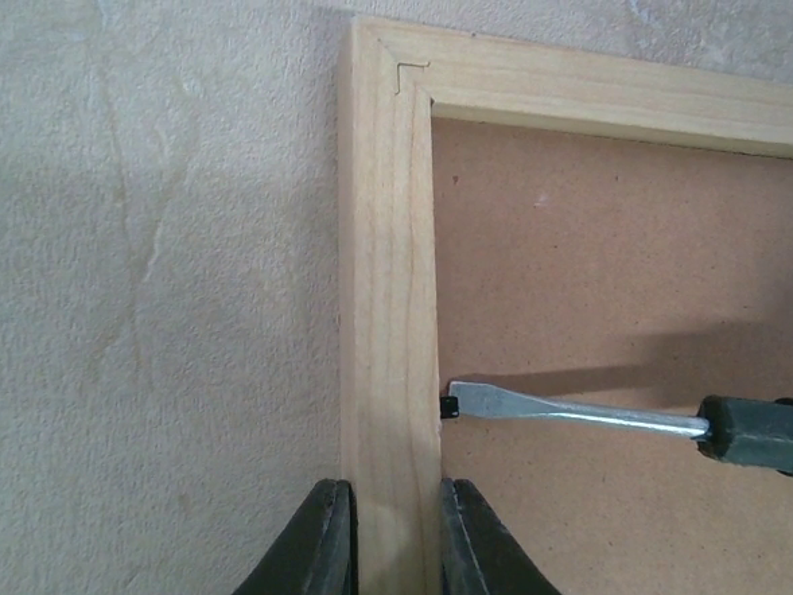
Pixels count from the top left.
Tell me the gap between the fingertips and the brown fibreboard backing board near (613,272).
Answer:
6.8 centimeters.
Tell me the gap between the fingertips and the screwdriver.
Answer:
6.1 centimeters.
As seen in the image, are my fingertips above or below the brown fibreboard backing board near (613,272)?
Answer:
Below.
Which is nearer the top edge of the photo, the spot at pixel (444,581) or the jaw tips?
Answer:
The jaw tips.
